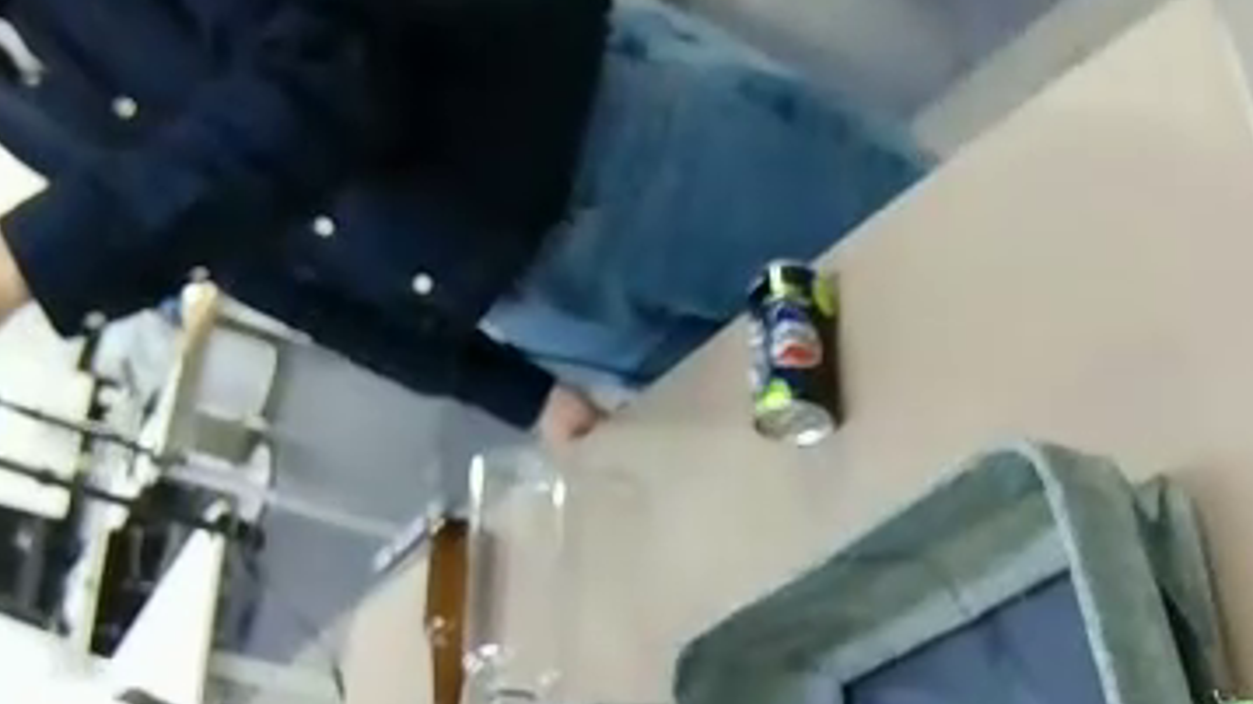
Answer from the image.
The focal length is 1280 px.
How wide is the black can at x=792, y=352 where the fingers would close on it? (in cm) Return JSON.
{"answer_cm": 5.4}
How long is the black can at x=792, y=352 from one end to the other? (in cm) Return JSON.
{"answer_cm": 11.9}
Please compare the basket at x=1079, y=513 and the person at x=313, y=54 and say which is nearer to the camera. Return JSON.
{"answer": "basket"}
